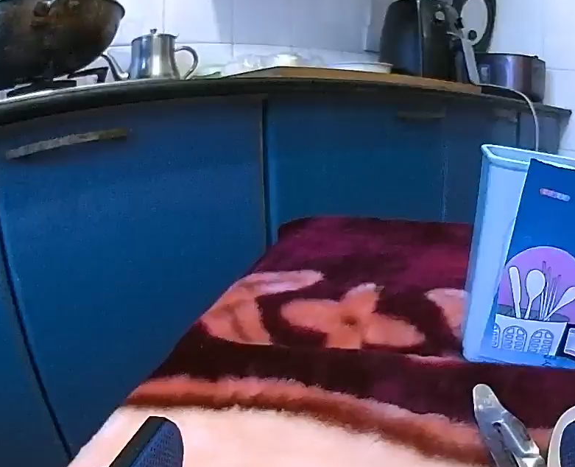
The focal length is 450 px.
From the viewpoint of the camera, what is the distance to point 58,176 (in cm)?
48.1

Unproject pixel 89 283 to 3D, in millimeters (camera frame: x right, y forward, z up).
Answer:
(-248, 524, -55)

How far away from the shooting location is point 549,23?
1317mm

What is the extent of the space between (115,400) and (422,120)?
2.440 ft

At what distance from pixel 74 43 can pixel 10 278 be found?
0.35 meters

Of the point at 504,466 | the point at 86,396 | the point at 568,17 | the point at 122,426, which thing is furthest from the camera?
the point at 568,17

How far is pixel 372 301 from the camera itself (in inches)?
13.10

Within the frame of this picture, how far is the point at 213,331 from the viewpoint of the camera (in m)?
0.33

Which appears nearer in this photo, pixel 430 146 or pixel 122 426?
pixel 122 426

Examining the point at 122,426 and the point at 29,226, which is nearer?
the point at 122,426

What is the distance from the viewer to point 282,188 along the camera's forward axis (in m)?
0.69

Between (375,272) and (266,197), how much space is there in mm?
319

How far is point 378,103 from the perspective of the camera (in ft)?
2.56

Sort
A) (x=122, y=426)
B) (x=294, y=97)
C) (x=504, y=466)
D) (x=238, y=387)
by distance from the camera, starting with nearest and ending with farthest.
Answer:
1. (x=504, y=466)
2. (x=122, y=426)
3. (x=238, y=387)
4. (x=294, y=97)

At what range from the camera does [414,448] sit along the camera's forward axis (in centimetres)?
17.6

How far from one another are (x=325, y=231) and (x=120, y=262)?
26.0 centimetres

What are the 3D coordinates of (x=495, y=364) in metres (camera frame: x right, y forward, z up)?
(0.118, 0.233, -0.075)

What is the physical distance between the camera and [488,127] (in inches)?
41.01

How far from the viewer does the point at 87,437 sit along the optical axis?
539mm

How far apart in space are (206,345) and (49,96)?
1.155ft

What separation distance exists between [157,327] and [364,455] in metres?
0.47

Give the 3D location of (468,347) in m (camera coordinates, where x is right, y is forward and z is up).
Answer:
(0.109, 0.254, -0.068)

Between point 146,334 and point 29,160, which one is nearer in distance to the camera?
point 29,160
